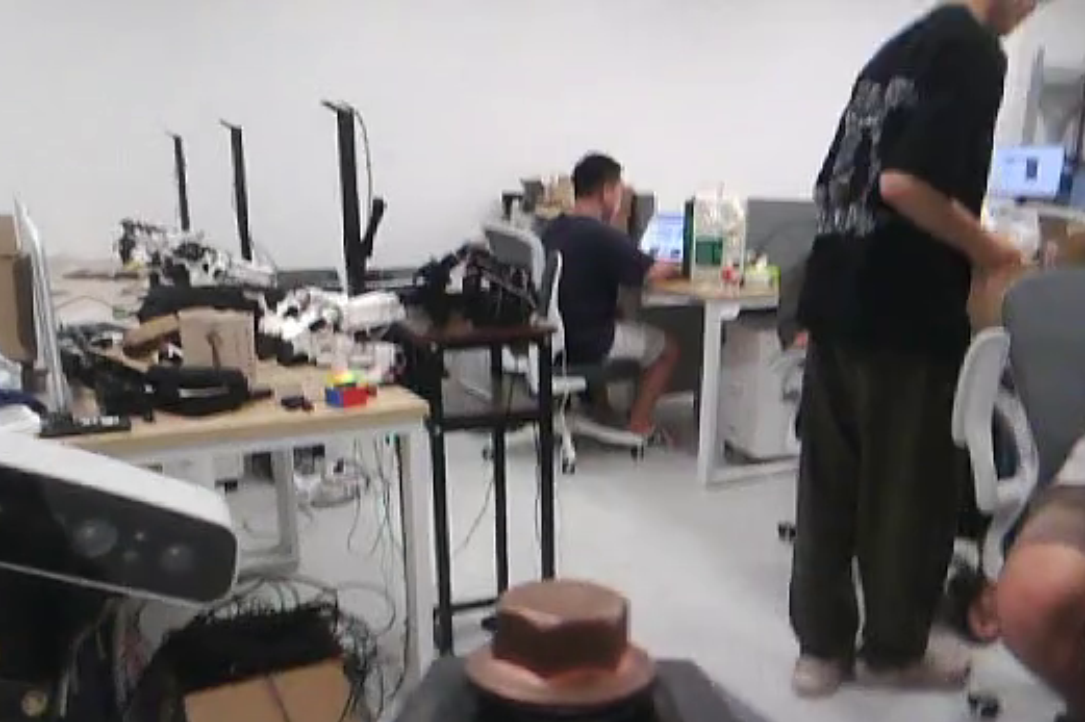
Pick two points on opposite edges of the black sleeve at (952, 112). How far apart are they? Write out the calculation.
Actual span ≈ 15.3 cm
Opposite edges: (916, 96), (993, 130)
Span in the image = √((993 − 916)² + (130 − 96)²) = 84 px
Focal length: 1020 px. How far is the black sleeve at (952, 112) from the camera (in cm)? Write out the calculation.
Depth = focal length × actual span / span in the image = 1020 × 15.3 / 84 = 185.8 cm
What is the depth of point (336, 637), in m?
2.098
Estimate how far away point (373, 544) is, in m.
2.985
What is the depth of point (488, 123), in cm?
424.5
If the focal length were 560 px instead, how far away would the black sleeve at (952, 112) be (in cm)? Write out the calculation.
Depth = focal length × actual span / span in the image = 560 × 15.3 / 84 = 102.0 cm
